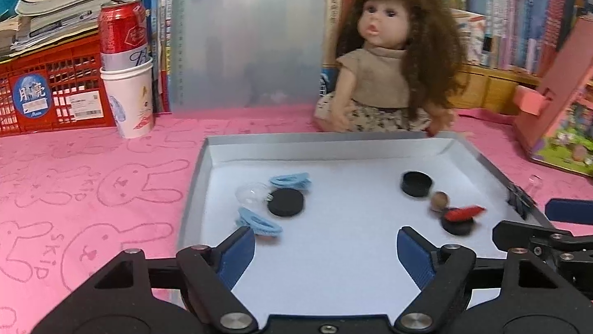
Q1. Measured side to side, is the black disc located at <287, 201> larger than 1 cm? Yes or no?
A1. yes

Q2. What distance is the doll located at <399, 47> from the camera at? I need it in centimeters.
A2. Approximately 36.7 cm.

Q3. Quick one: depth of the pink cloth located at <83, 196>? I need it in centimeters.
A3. 24.4 cm.

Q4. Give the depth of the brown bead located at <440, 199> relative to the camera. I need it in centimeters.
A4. 27.3 cm from the camera.

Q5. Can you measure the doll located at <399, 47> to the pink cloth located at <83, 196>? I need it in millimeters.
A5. About 409 mm, straight-line.

